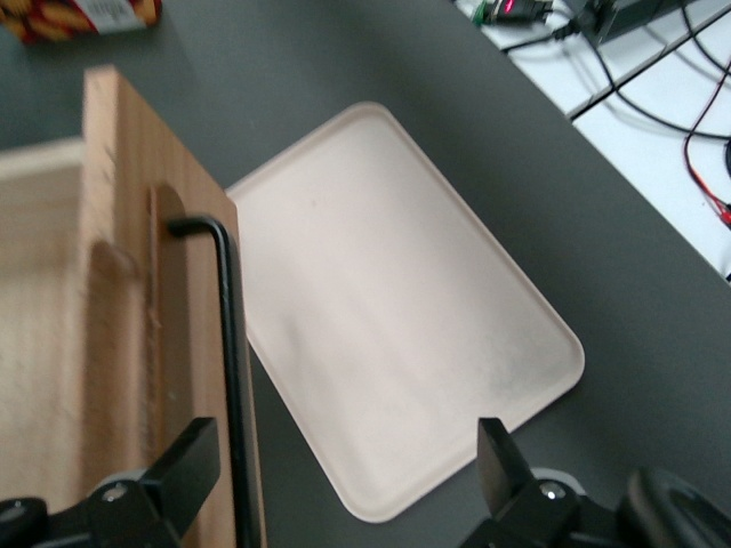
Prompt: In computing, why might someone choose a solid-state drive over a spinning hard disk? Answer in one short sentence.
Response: A solid-state drive usually reads and writes data much faster and has no moving parts.

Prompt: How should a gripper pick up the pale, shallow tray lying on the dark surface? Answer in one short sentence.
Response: Grip it by its raised rim and keep it level while lifting.

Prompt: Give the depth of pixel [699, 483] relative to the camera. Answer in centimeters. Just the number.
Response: 37.9

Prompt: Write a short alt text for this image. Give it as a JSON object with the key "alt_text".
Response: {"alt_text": "View past black gripper fingers of an open drawer beside a pale tray on a dark grey surface, with cables in the corner."}

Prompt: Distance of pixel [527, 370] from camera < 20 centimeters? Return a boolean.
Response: False

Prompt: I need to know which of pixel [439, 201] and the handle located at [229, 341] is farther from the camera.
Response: pixel [439, 201]

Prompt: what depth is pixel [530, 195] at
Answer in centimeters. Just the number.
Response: 46.9

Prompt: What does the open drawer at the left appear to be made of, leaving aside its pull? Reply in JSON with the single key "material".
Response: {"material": "wood"}

